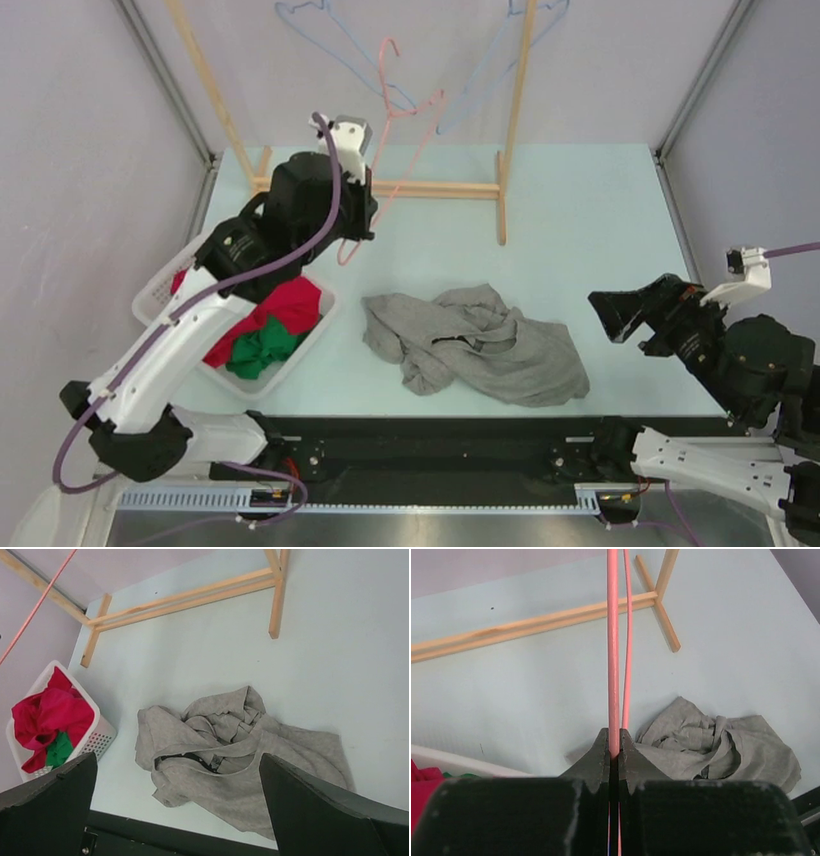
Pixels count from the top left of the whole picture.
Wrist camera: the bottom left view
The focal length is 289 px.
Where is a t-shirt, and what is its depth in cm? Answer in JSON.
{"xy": [236, 749], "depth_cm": 47.5}
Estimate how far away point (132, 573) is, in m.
0.884
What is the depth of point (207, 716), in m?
0.551
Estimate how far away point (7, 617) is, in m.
0.870
